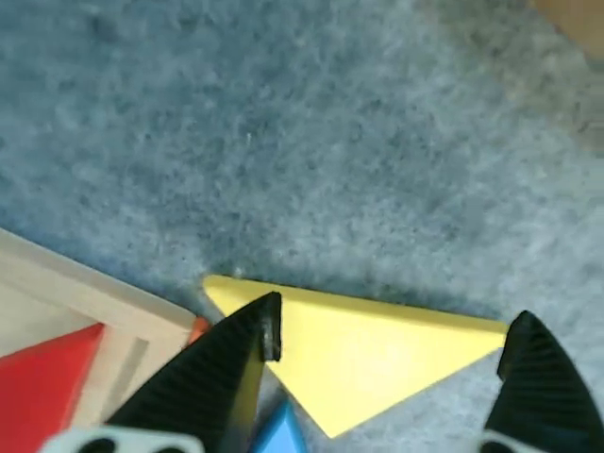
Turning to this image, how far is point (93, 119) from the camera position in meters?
0.12

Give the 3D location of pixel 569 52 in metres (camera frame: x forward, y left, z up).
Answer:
(0.115, -0.070, 0.047)

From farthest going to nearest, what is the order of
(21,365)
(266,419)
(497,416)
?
(266,419), (21,365), (497,416)

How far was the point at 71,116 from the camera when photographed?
11.6 cm

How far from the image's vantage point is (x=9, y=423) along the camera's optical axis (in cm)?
13.5

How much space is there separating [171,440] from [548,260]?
0.390ft

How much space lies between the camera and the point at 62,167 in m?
0.12

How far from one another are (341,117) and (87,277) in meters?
0.09

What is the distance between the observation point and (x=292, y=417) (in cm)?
14.7

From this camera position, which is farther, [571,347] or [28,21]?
[571,347]

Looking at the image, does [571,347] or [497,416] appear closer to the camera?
[497,416]

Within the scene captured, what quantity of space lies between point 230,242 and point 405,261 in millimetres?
54

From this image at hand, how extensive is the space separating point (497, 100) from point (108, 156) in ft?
0.36

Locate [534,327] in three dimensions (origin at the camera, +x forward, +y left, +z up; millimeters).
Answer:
(105, -54, -24)

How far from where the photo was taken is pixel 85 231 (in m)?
0.13

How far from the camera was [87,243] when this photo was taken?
128 mm

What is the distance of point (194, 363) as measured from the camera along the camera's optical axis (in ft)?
0.30

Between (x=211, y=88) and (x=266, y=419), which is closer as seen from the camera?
(x=211, y=88)

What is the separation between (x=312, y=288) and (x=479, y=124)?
0.226 feet

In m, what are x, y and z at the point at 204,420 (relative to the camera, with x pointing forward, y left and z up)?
(0.079, 0.020, -0.036)

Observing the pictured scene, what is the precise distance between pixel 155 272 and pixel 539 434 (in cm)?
10.7

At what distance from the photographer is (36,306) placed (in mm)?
131

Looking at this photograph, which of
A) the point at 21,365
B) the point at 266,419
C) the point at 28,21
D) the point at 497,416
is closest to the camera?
the point at 497,416
